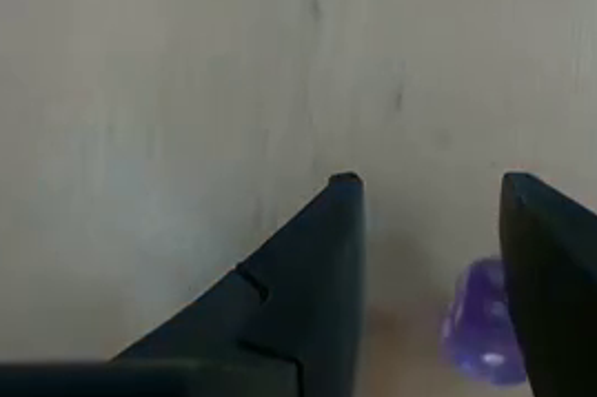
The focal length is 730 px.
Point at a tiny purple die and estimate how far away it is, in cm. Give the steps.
Pixel: (480, 340)
Opposite edges: (465, 271), (489, 382)
Apparent size = √((489 − 465)² + (382 − 271)²) = 114 px
Actual size ≈ 1.7 cm
Distance = focal length × actual size ÷ apparent size = 730 × 1.7 ÷ 114 = 10.9 cm
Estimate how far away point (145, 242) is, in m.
0.115
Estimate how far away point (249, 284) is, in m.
0.071
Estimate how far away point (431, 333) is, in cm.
11.6
